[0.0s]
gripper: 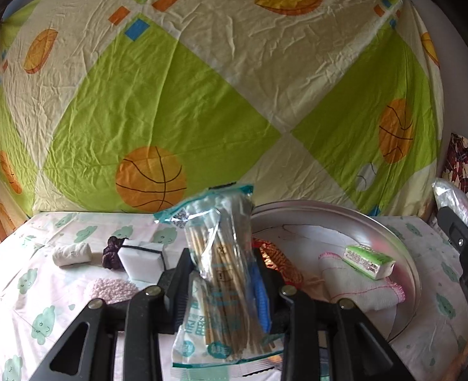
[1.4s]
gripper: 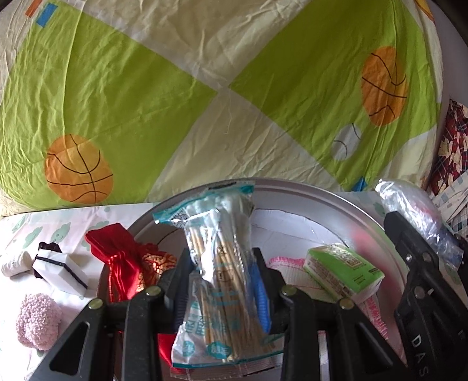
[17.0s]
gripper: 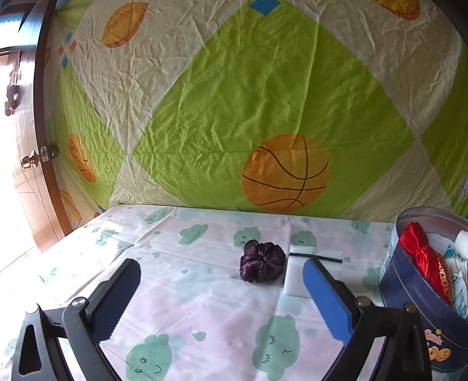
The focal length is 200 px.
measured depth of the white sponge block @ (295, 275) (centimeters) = 17.5
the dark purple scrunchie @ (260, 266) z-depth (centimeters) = 21.0
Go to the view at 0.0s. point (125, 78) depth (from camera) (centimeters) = 25.9
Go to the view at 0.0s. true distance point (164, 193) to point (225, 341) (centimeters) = 33.0
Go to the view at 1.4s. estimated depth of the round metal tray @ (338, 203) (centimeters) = 21.0
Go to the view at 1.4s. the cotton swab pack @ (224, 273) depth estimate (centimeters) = 9.2
